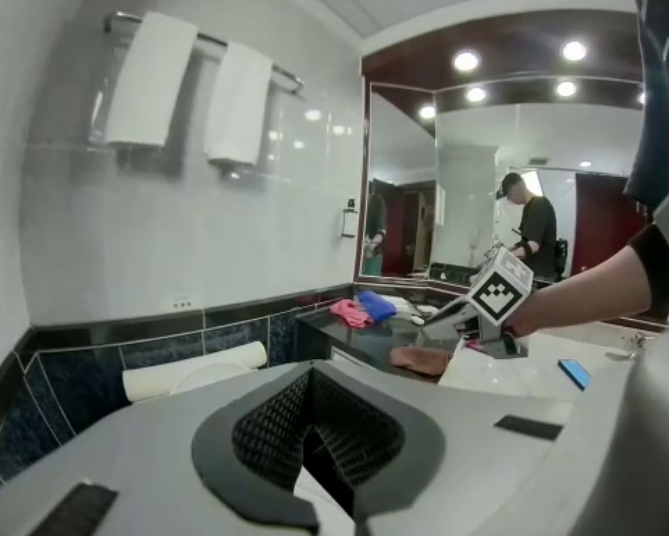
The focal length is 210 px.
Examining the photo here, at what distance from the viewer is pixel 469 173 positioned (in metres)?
0.94

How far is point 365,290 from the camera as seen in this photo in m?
1.04

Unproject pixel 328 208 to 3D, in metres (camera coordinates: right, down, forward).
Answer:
(-0.020, -0.242, 0.826)

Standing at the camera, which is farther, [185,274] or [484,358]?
[484,358]

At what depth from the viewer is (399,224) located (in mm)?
1036

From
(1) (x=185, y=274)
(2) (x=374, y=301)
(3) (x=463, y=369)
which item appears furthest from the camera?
(2) (x=374, y=301)

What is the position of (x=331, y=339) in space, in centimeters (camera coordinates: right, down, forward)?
(-0.7, 23.8, 69.0)

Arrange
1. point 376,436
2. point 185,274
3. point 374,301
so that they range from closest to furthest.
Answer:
1. point 376,436
2. point 185,274
3. point 374,301

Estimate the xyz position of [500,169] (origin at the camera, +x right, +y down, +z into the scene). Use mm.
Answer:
(828, -468, 847)

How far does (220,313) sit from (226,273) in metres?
0.12

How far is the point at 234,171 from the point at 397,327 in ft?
2.52

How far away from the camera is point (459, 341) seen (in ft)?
2.24

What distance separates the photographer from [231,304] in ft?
1.93

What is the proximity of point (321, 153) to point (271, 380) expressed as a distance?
2.704ft

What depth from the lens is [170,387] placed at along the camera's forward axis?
0.41 meters

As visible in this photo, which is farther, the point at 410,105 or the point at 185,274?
the point at 410,105

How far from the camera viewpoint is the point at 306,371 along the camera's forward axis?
0.10 m

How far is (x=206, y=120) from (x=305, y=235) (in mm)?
492

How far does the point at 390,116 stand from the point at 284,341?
1185 mm

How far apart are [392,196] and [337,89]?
56.5 centimetres

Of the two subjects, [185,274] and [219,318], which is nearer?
[185,274]

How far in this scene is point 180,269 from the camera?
1.498ft

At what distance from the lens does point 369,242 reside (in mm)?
1034
